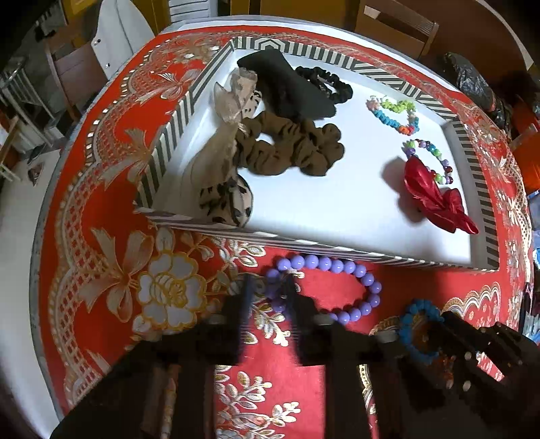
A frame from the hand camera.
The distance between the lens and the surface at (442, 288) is 0.140 m.
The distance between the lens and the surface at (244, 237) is 0.116 m.
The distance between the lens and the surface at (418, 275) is 0.140 m.
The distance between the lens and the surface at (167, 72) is 0.186 m.
